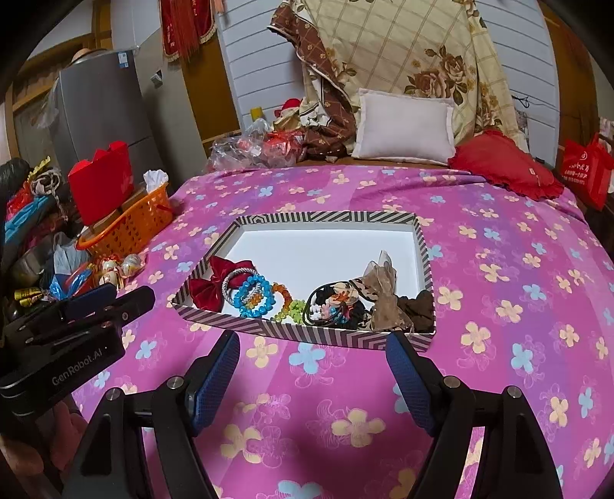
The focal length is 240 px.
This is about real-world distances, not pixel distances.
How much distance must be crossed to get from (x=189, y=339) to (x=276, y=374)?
0.138 meters

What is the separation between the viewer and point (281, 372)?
232mm

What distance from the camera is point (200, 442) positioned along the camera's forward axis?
0.579 ft

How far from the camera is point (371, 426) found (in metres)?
0.174

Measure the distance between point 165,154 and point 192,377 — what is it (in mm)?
1953

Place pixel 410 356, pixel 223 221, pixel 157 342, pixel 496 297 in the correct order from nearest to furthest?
pixel 410 356 < pixel 496 297 < pixel 157 342 < pixel 223 221

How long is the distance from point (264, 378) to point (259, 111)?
127.2 centimetres

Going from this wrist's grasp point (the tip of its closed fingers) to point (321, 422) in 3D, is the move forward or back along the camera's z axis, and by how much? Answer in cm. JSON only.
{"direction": "forward", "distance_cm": 5.7}

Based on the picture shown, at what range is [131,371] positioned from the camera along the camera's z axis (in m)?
0.248

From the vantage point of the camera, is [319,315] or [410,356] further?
[319,315]

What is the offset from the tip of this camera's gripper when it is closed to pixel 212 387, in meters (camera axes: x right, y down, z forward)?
(-0.039, 0.008, -0.051)

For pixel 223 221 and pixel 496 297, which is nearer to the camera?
pixel 496 297

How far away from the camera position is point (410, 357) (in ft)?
0.295

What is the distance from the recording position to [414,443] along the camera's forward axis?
0.497 feet

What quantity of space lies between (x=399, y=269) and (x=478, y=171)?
1.744 feet

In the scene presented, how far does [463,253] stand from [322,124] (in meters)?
0.793

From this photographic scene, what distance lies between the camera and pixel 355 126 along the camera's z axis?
837 mm

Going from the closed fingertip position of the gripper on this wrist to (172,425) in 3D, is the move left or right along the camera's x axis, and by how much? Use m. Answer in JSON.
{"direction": "left", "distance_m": 0.043}

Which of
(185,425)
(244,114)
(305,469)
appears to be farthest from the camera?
(244,114)

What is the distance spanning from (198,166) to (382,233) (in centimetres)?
155.2

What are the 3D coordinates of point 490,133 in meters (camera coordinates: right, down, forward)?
(0.698, -0.535, 0.587)

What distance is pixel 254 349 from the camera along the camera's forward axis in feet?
0.849

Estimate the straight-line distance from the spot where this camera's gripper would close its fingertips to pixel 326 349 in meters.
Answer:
0.126

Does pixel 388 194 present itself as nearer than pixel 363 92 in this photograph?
Yes

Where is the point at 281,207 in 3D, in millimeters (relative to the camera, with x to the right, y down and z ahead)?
(-63, -150, 525)

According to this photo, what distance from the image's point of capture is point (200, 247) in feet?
1.477

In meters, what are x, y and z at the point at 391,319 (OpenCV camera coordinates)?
(0.075, 0.043, 0.203)
